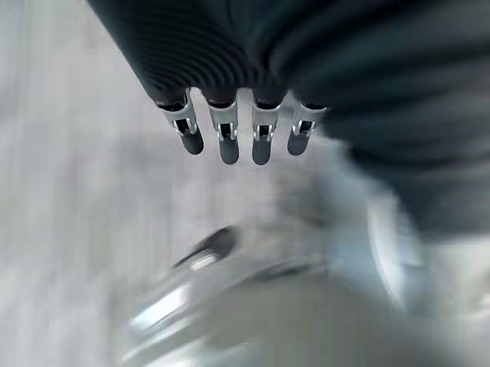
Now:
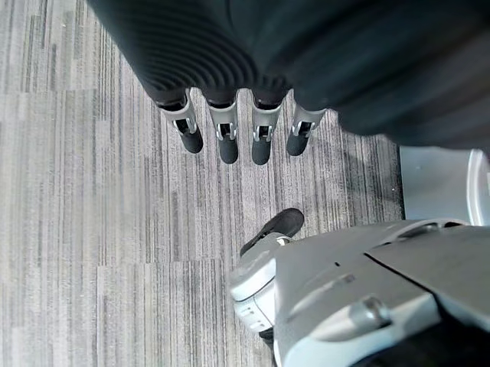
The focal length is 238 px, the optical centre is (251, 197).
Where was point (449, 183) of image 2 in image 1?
[362, 208]
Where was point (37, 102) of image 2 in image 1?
out of view
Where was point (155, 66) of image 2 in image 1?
on the gripper
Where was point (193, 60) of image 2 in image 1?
on the gripper
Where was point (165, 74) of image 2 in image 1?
on the gripper
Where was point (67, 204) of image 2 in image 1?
out of view
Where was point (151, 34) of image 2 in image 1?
on the gripper
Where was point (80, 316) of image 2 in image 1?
out of view
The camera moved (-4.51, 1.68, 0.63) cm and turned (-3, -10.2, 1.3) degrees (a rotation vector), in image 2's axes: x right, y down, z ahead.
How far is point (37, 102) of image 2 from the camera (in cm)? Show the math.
In image 1: out of view, so can't triangulate
Depth ≈ 58.1 cm
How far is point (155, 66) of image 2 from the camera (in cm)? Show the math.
In image 1: it moves with the camera, so can't triangulate
Depth ≈ 7.9 cm
